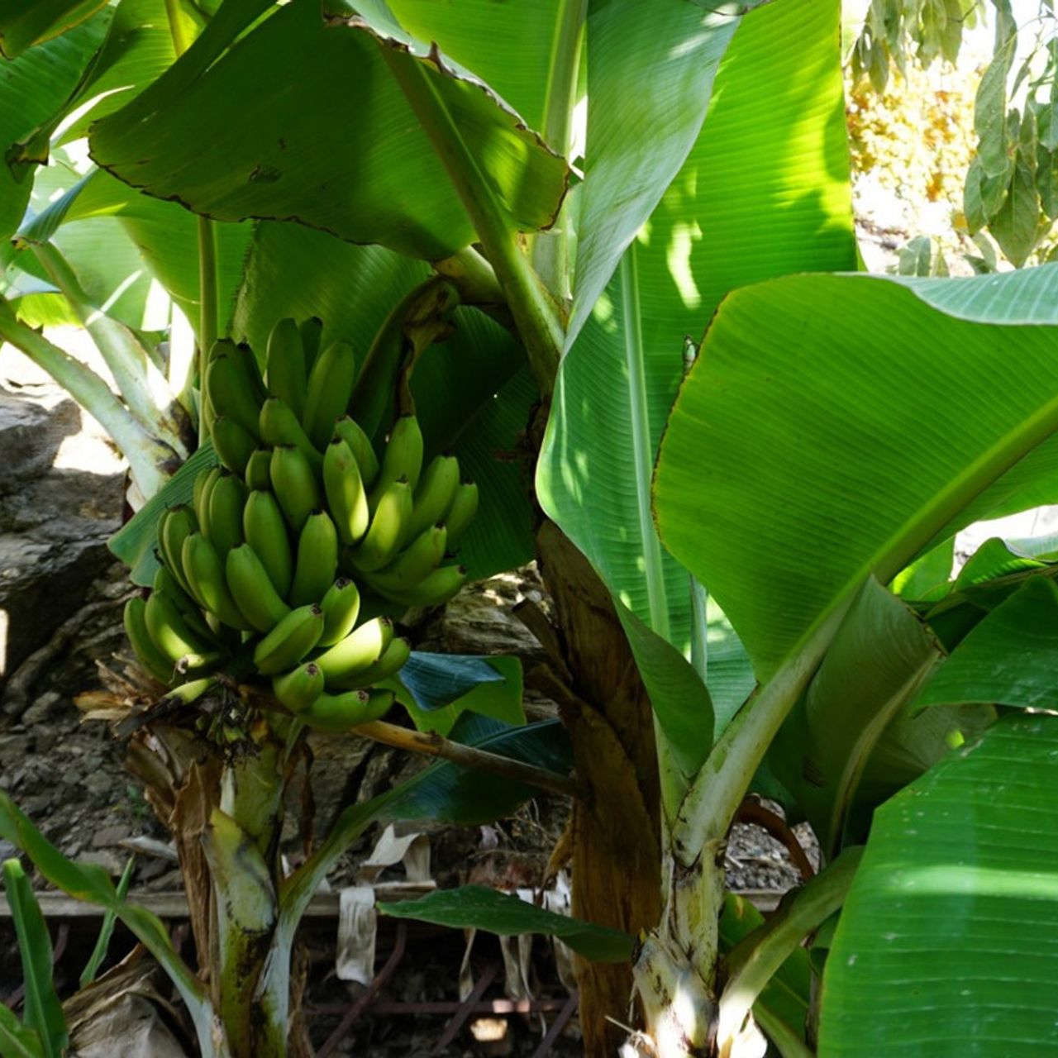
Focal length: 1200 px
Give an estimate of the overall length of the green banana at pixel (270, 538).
0.5 ft
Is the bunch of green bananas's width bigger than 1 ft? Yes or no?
yes
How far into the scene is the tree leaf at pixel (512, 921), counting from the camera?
5.5 ft
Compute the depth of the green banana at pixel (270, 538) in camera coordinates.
5.0 ft
